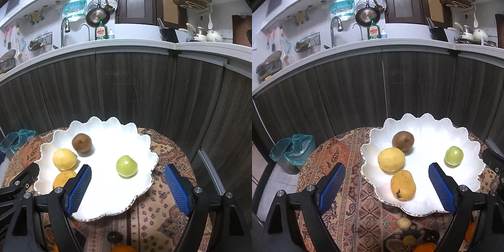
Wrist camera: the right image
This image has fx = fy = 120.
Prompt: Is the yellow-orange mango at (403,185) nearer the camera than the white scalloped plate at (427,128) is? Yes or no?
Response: yes

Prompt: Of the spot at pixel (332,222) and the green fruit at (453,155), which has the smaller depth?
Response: the spot at pixel (332,222)

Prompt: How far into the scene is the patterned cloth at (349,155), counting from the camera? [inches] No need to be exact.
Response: 13 in

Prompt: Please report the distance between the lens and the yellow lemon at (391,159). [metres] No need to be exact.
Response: 0.24 m

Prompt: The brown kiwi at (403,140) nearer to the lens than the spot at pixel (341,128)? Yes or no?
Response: yes

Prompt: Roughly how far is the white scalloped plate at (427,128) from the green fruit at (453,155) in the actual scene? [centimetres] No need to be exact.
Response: 13 cm

